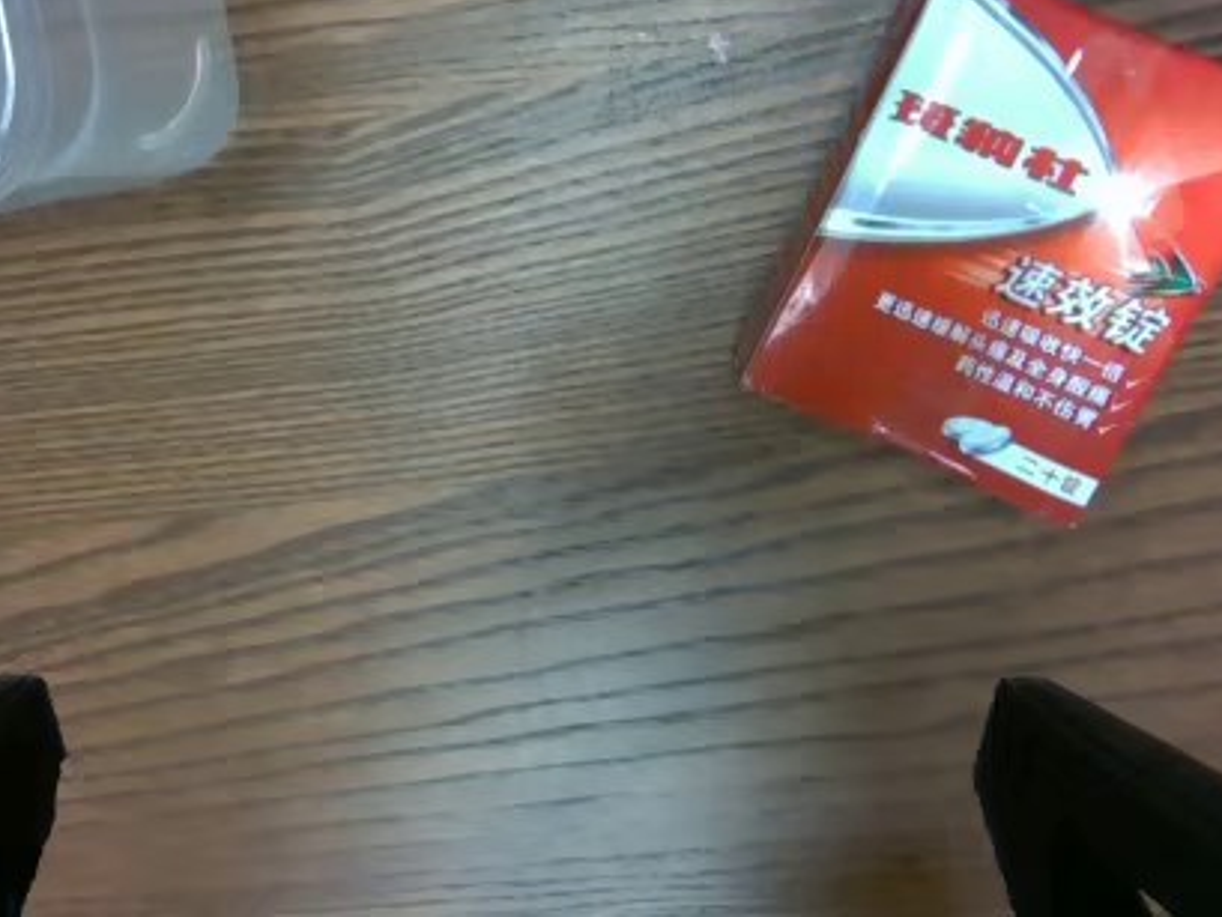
Set the gripper width for the red packet: how wide is it?
7.0 centimeters.
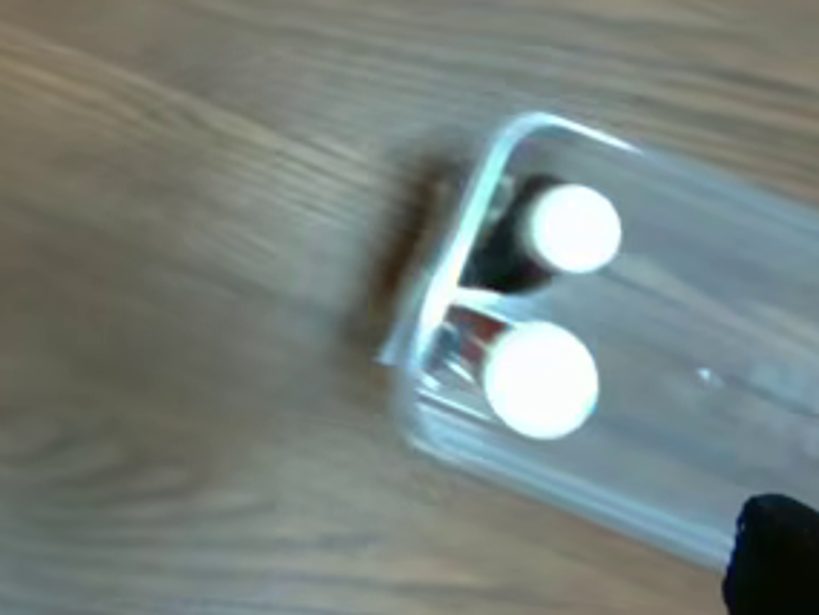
Set the gripper width for the white cap near (541, 383): how wide is it?
3.5 centimeters.
